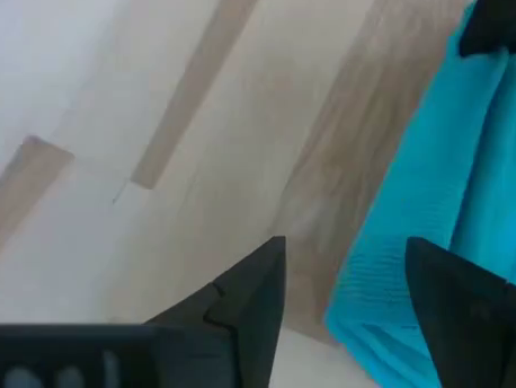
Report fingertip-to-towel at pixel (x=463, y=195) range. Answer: 6.6 centimetres.
